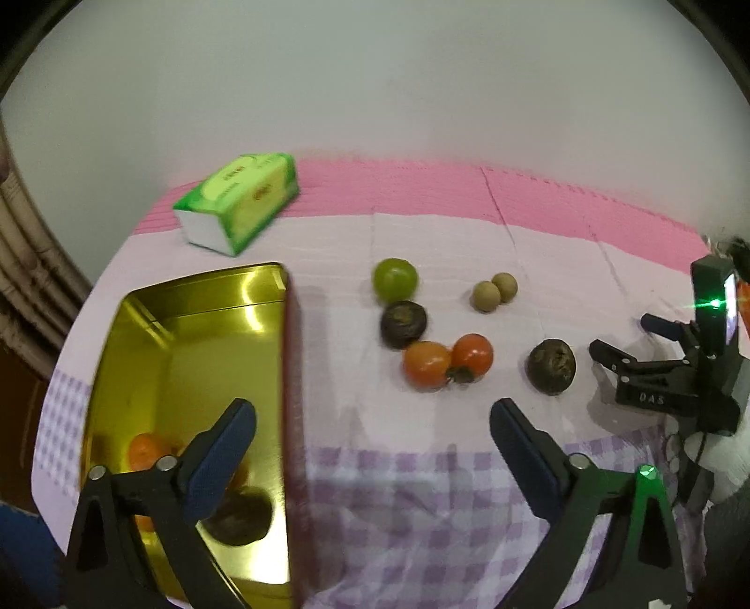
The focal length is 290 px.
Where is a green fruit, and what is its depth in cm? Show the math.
Position in the image: (394, 279)
Opposite edges: (372, 284), (418, 275)
Size in pixels = √((418 - 372)² + (284 - 275)²) = 47 px
True size ≈ 3.7 cm
Distance from the camera = focal length · true size / size in pixels = 290 · 3.7 / 47 = 22.8 cm
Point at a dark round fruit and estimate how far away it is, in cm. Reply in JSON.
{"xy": [243, 513], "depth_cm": 14.5}
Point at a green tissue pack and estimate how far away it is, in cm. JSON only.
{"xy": [239, 201], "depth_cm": 25.6}
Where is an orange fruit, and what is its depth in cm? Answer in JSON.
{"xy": [143, 449], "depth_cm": 13.8}
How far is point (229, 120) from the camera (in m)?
0.332
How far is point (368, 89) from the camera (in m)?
0.301
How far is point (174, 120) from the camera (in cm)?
31.1
